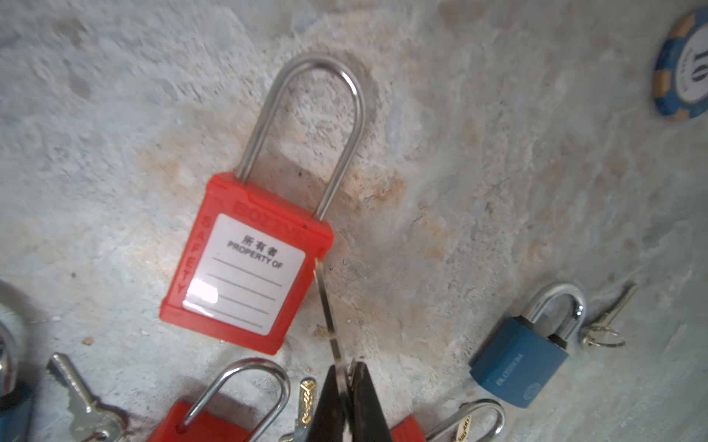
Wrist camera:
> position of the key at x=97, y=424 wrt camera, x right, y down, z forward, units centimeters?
-9.9, 7.0, 10.0
